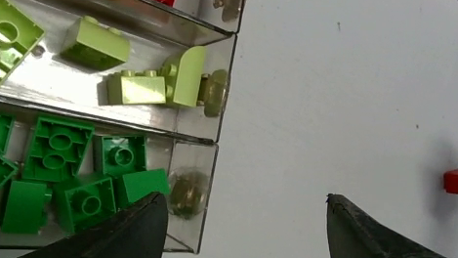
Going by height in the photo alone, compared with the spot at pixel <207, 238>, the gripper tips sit higher.
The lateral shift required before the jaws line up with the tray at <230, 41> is 16 mm left.
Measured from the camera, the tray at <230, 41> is 274 mm away.
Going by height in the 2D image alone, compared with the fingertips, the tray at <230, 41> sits higher.
